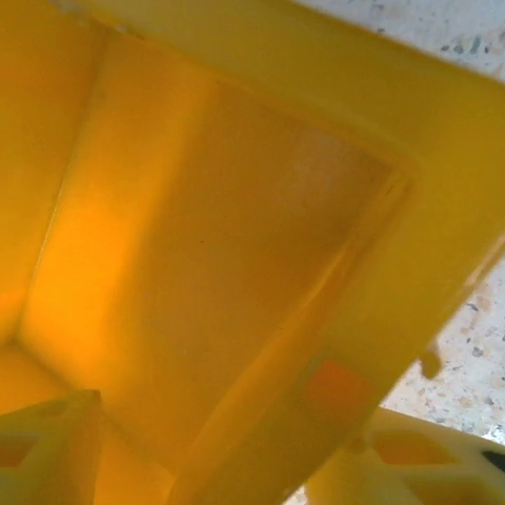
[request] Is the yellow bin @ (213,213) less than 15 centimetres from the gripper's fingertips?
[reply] Yes.
